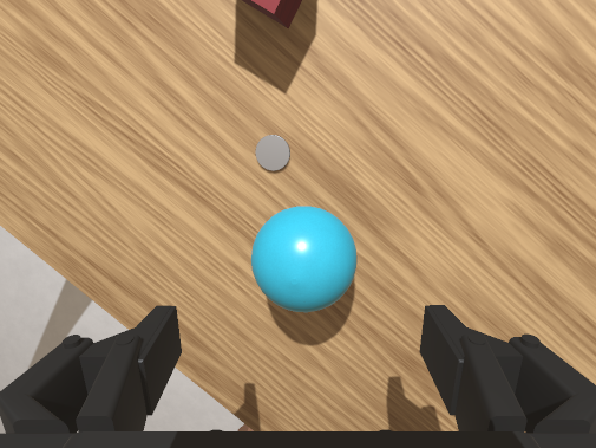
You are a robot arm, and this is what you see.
Estimate the camera's range to the spot at pixel (247,8). Use meters. Digits only.
Answer: 0.193
how far away is the spot at pixel (17,86) from the camera in this shot
Use meters. Digits only.
Answer: 0.230
How far does the coin at pixel (273,153) lie from the point of view of this shot, in meters? Digits only.
Answer: 0.211
If I drew a straight line from the ball at pixel (303,259) to the coin at pixel (273,153), how long would it be, in meters? Digits only.
Answer: 0.072
What's the camera's distance to the spot at pixel (410,2), in meters? Digits only.
Answer: 0.179
